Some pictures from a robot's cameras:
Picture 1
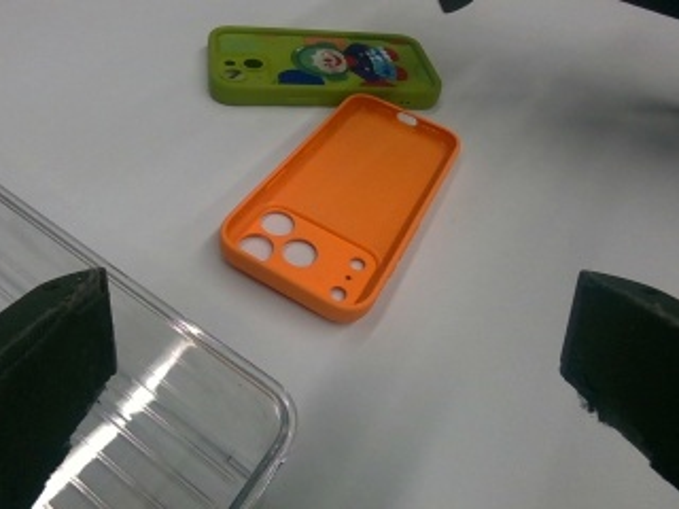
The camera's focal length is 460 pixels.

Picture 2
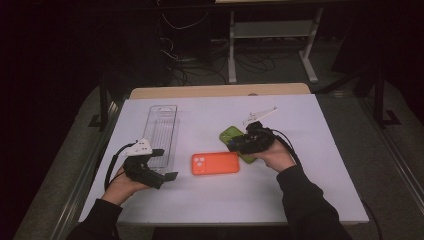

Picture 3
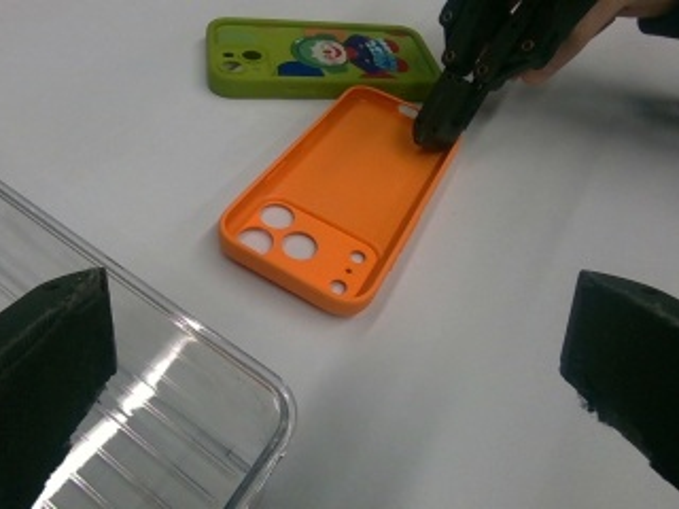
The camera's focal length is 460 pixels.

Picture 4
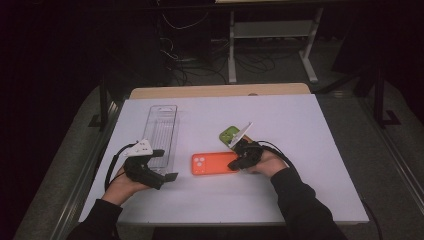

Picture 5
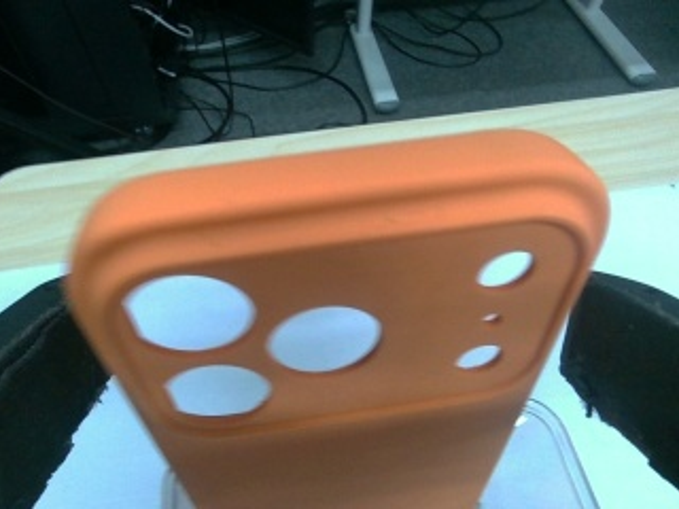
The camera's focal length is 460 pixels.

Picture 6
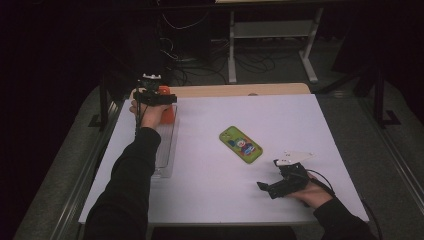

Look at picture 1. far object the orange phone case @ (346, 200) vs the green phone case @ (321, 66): The green phone case
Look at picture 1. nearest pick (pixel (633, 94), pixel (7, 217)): Pixel (7, 217)
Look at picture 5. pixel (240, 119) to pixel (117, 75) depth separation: 25.5 cm
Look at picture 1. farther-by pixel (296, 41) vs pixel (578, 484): 13.4 cm
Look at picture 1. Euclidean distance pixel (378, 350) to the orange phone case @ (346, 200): 8.4 cm
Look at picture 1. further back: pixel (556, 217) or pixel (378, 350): Pixel (556, 217)
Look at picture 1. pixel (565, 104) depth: 34.8 cm
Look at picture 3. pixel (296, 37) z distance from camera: 30.9 cm
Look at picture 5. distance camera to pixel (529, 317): 7.1 cm
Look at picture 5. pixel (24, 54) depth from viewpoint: 94.1 cm
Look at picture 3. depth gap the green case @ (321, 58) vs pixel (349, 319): 9.9 cm
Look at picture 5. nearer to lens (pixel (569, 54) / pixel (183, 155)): Pixel (183, 155)
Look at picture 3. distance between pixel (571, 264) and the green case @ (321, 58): 19.3 cm
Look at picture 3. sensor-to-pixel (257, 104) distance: 27.5 cm
